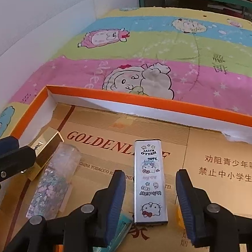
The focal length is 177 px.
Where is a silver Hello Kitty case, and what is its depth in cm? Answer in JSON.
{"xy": [150, 182], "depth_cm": 13.7}
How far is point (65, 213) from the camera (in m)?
0.132
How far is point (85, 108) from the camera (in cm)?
20.9
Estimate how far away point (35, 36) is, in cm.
26.9
